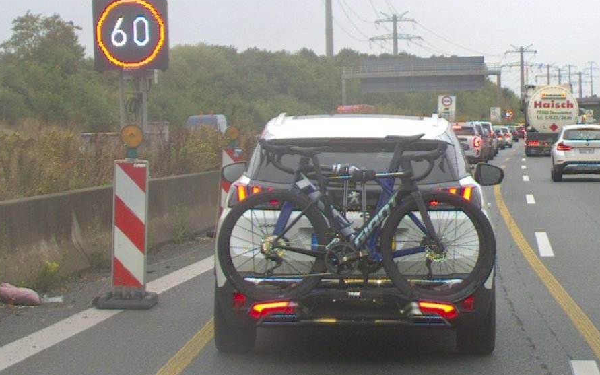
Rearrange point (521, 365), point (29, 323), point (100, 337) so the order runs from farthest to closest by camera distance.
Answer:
point (29, 323) → point (100, 337) → point (521, 365)

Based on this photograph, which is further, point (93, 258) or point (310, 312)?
point (93, 258)

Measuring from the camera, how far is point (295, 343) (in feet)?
44.3

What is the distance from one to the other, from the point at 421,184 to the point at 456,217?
81 cm

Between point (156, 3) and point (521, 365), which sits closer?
point (521, 365)

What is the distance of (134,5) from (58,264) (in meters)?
14.1

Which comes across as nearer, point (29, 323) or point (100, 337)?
point (100, 337)

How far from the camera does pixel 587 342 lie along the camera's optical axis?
15953 millimetres

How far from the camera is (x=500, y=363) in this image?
14.3m

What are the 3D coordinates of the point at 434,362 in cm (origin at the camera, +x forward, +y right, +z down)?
(1347, 79, 101)

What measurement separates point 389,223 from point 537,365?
152 centimetres

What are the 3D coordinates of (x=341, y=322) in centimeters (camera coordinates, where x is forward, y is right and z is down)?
(1346, 24, 78)

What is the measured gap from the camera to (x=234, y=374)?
45.4ft

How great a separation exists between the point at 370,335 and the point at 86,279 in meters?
7.79

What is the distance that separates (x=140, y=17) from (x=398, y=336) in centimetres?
2059

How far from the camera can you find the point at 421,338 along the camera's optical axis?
1343cm

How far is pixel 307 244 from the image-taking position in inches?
559

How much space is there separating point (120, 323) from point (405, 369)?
4584mm

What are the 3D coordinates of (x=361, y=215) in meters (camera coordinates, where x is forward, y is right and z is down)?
(13.89, 0.37, 0.17)

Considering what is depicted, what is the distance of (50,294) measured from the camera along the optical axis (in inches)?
744

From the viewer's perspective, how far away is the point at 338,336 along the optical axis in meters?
14.5

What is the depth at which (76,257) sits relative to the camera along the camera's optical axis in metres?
21.9

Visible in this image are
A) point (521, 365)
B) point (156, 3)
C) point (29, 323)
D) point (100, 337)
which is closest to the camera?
point (521, 365)
